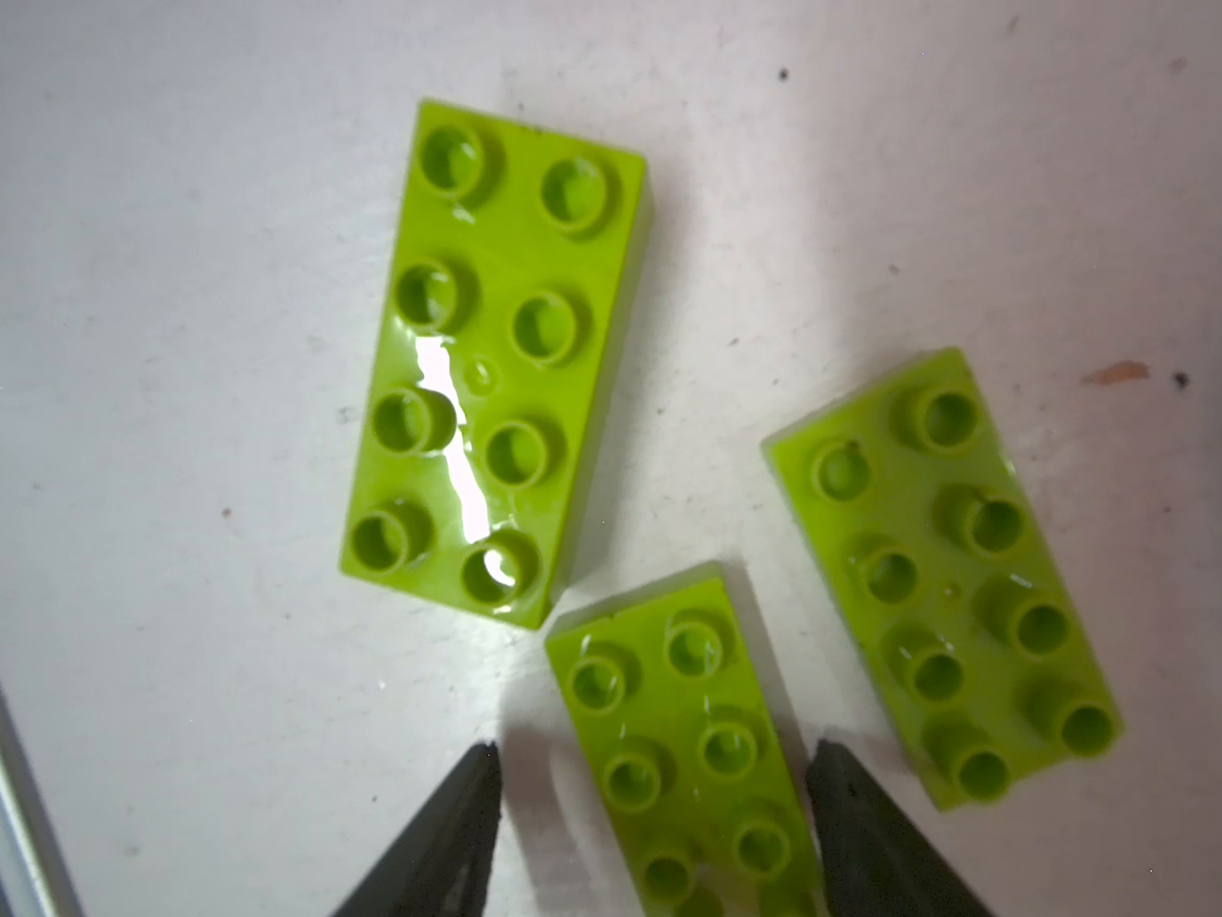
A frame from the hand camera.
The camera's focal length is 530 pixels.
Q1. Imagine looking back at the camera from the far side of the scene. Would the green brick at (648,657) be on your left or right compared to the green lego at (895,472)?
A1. Right.

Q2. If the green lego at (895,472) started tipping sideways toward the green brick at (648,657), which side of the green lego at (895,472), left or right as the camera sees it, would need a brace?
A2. Left.

